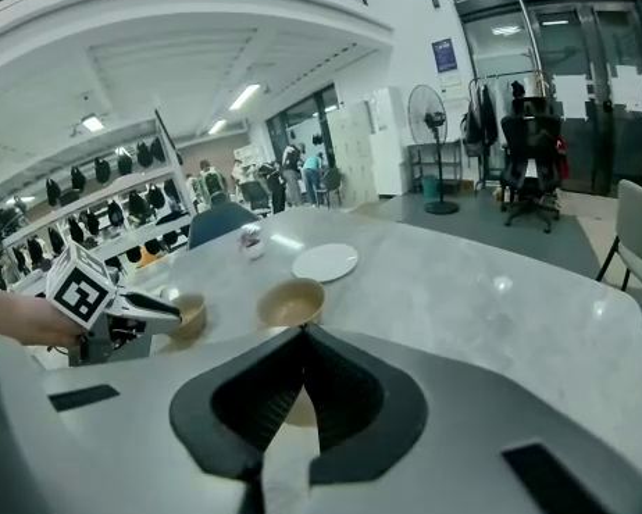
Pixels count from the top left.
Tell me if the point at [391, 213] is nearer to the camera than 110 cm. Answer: no
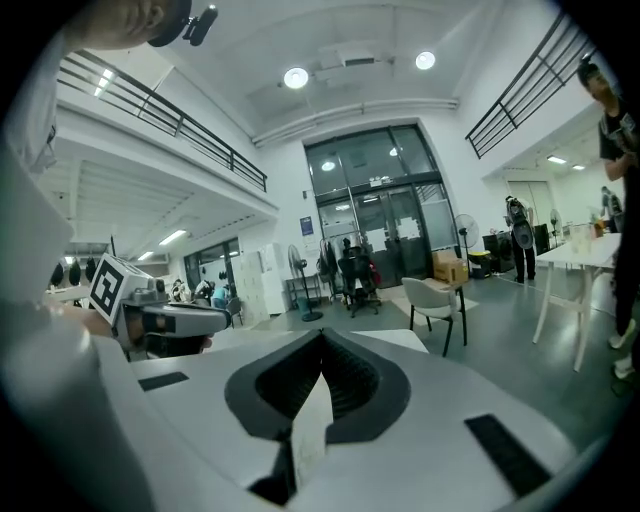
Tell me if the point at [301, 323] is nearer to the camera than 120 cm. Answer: no
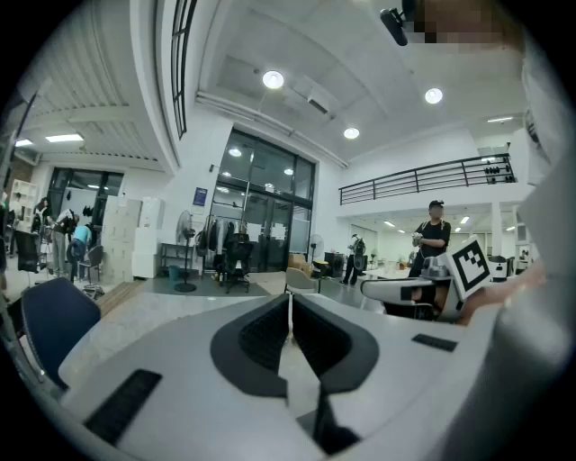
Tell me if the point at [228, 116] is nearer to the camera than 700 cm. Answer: yes
